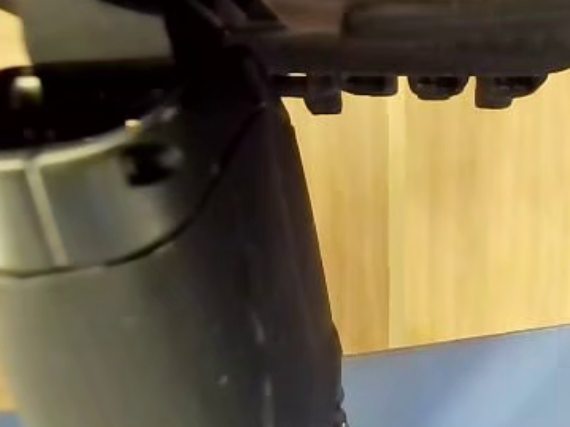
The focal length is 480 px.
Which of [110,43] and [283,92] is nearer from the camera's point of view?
[110,43]

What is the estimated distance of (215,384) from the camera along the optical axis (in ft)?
0.215

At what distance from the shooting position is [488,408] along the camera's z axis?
119 millimetres

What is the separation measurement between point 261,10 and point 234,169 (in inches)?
0.75

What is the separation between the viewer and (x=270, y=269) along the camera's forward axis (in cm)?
6.9

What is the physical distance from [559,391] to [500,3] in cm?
10.7

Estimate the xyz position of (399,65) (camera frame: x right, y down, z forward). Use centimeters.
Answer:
(1.9, -2.4, 7.5)

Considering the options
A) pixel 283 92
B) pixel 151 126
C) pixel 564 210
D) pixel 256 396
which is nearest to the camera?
pixel 151 126

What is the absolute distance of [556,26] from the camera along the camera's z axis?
56 millimetres

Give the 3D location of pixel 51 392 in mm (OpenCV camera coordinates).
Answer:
(-27, 21, 61)

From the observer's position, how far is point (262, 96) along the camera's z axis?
0.065 m

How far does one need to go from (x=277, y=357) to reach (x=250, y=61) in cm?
4.3

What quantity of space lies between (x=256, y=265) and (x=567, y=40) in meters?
0.054

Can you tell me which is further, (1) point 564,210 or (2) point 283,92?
(1) point 564,210

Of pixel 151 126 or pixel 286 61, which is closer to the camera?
pixel 151 126

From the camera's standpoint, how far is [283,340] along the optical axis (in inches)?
2.93

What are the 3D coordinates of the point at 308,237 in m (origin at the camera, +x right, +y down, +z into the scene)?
(0.004, 0.004, 0.081)

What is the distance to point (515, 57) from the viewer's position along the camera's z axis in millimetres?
69

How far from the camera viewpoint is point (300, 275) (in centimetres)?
7.7

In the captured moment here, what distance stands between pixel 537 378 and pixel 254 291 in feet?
0.308

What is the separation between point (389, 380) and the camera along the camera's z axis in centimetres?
12.9

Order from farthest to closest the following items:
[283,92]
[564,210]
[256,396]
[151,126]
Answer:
[564,210] → [283,92] → [256,396] → [151,126]

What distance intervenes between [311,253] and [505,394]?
7.7cm
